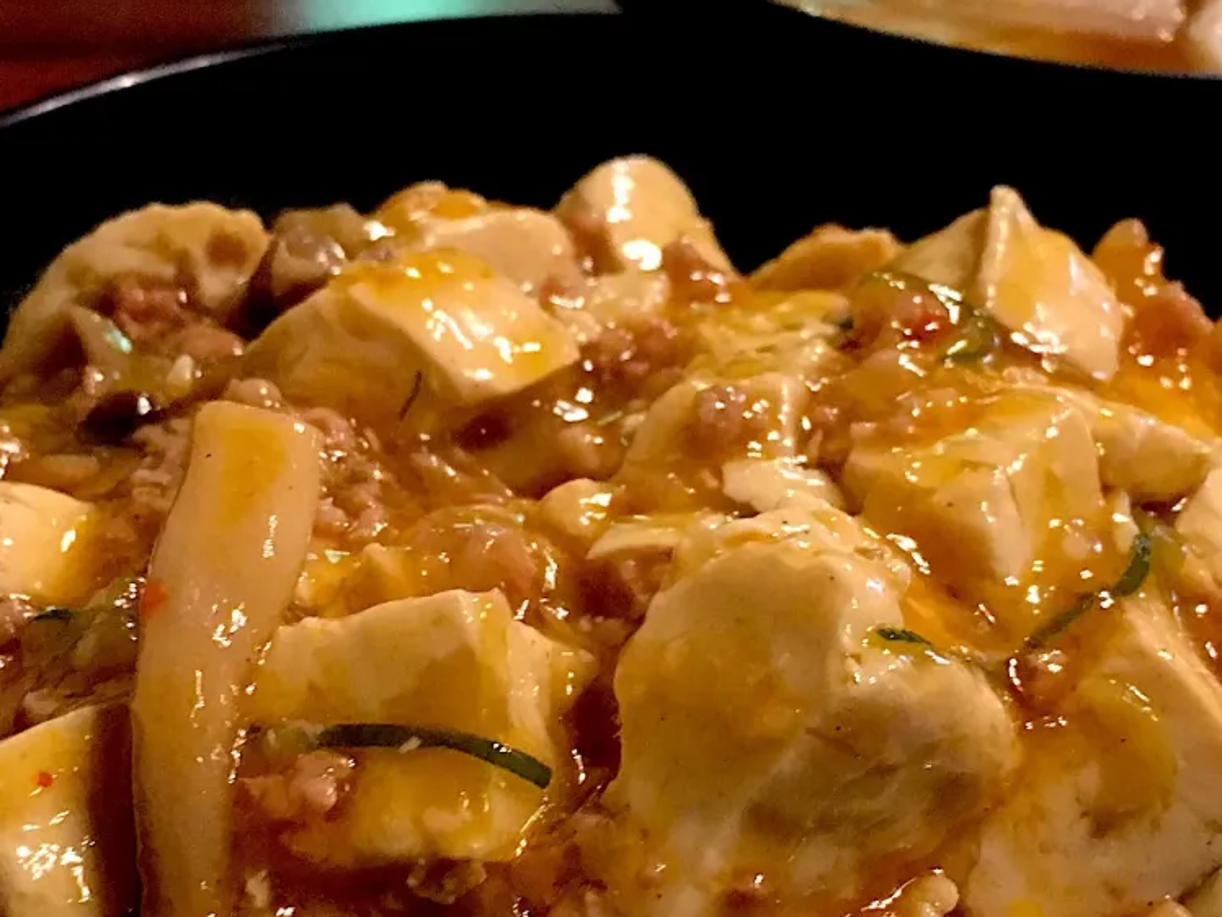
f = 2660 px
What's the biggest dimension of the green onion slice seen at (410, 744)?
roughly 2.6 cm
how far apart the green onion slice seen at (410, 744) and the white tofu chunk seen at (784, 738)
roughly 3.3 cm
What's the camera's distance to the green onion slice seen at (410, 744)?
roughly 23.8 cm
